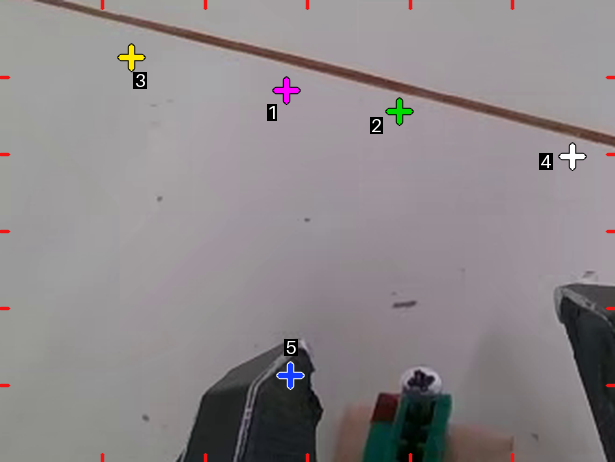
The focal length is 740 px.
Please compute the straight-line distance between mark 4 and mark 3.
116 millimetres
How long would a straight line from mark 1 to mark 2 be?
28 millimetres
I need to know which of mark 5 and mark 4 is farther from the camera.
mark 4
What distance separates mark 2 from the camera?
176 millimetres
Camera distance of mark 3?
202 millimetres
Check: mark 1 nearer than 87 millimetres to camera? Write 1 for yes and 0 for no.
0
